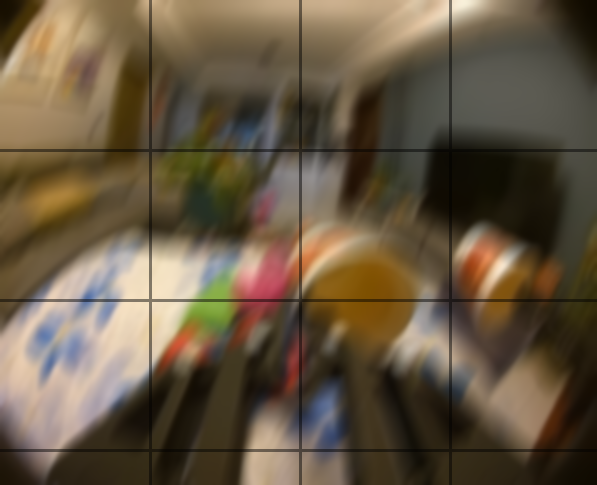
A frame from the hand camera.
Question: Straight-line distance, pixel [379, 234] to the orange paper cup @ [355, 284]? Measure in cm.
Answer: 264 cm

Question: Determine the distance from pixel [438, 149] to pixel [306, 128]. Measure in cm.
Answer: 330 cm

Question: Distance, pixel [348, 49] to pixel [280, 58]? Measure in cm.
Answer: 124 cm

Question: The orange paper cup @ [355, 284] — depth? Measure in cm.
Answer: 15 cm

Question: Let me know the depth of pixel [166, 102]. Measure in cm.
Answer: 306 cm

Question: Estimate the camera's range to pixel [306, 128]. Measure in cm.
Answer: 444 cm

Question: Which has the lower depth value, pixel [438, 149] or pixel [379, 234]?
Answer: pixel [438, 149]

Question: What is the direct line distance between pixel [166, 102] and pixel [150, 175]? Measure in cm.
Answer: 244 cm

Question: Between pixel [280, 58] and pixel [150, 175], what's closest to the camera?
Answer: pixel [150, 175]

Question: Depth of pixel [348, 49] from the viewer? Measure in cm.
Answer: 237 cm

